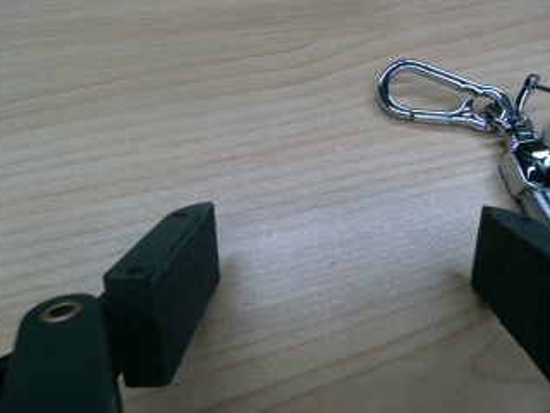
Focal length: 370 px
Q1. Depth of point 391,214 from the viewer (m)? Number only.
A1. 0.112

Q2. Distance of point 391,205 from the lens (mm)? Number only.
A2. 113

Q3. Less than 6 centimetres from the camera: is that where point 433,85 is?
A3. no

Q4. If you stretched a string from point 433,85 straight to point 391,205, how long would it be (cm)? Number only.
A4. 5.7

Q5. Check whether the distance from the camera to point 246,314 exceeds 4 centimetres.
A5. yes

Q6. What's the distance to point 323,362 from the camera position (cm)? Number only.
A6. 9.3

